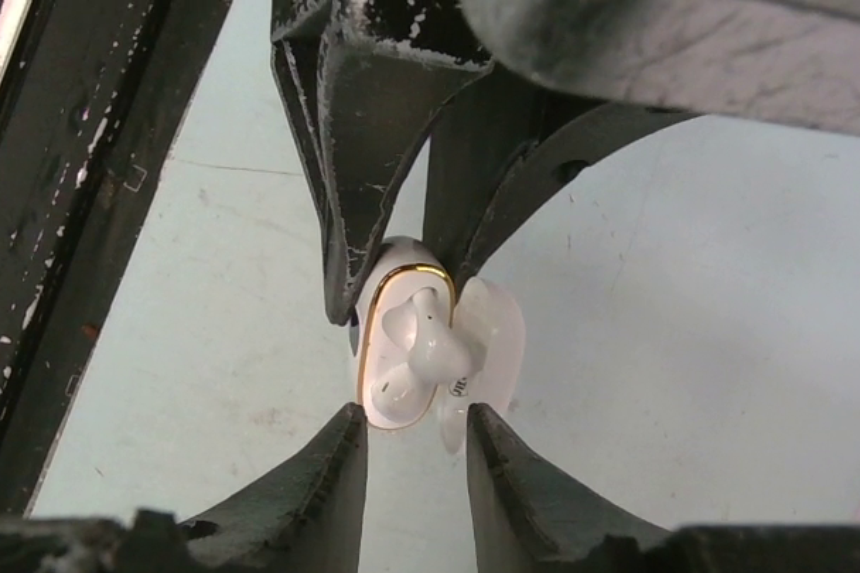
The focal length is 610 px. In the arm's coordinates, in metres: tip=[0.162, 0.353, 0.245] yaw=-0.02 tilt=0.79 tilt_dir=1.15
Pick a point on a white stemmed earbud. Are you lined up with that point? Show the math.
White stemmed earbud: pixel (439, 364)
Where the gripper would land if lowered vertically: (395, 400)
Gap right in the picture ~ 0.007 m
Gap up in the picture ~ 0.012 m
Picture right, in the arm's axes = (cos(yaw), sin(yaw)) = (cos(-0.02), sin(-0.02)) = (1.000, -0.020)
Picture up, in the arm's axes = (-sin(yaw), cos(yaw)) = (0.020, 1.000)
Move = gap right * picture right + gap up * picture up = 0.007 * (1.000, -0.020) + 0.012 * (0.020, 1.000) = (0.007, 0.012) m
Target = tip + move = (0.162, 0.353) + (0.007, 0.012) = (0.169, 0.365) m
Length of the move = sqrt(0.007**2 + 0.012**2) = 0.014 m
Lined up (within 0.02 m)? 0.014 < 0.02, so yes
